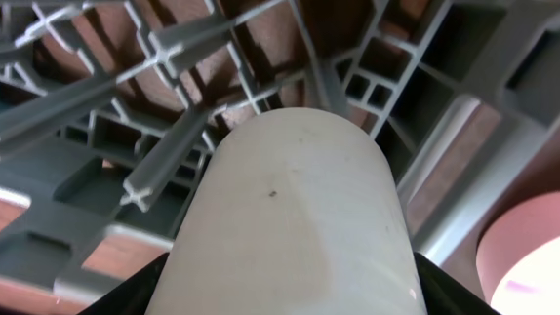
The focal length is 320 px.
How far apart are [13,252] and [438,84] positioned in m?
0.206

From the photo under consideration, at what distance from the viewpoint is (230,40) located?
0.160 metres

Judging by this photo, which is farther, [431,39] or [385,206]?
[431,39]

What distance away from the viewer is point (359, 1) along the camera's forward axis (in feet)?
0.523

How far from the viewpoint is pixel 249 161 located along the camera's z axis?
8.6 centimetres

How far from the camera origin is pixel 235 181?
82 mm

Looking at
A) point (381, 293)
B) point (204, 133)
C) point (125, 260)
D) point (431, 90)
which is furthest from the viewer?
point (125, 260)

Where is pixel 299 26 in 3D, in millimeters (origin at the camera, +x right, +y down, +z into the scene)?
(10, -68, 166)

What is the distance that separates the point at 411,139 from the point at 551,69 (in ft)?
0.205

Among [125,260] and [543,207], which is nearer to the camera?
[543,207]

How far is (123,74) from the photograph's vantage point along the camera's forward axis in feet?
0.557

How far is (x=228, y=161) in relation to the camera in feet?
0.297

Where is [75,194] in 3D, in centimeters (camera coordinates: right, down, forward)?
(-11.3, 2.1, 17.5)

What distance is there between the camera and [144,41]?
16.4cm

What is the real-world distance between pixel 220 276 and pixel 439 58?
159mm

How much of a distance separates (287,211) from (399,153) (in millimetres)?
111

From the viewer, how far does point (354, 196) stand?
7.8 centimetres

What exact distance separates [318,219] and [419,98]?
133 millimetres

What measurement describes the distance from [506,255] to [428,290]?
15.7 centimetres

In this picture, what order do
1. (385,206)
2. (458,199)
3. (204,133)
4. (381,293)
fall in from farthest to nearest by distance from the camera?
(204,133) → (458,199) → (385,206) → (381,293)

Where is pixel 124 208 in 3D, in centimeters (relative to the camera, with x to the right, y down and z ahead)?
(-8.4, 2.7, 17.1)

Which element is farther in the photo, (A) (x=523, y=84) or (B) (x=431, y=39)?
(B) (x=431, y=39)

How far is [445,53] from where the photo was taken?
16.1 centimetres
